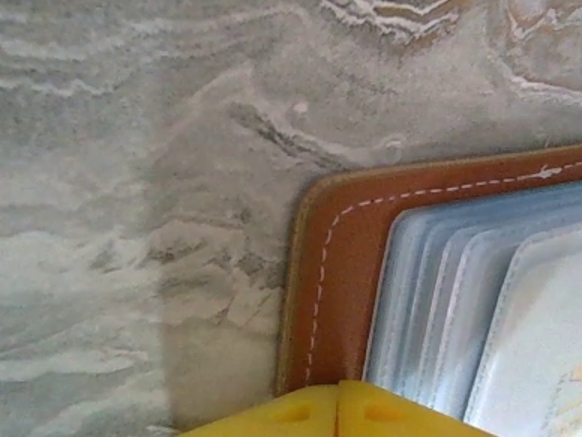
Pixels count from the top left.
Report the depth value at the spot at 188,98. Approximately 6.3 centimeters
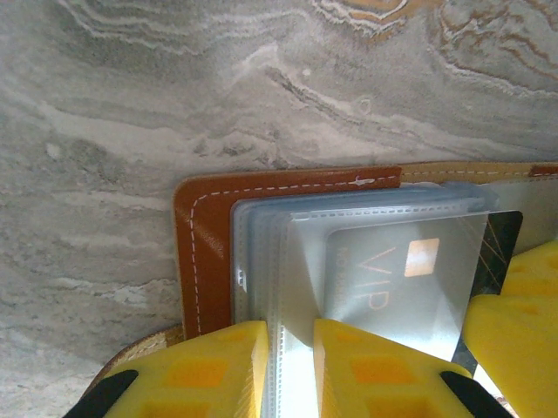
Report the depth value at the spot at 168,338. Approximately 8.9 centimeters
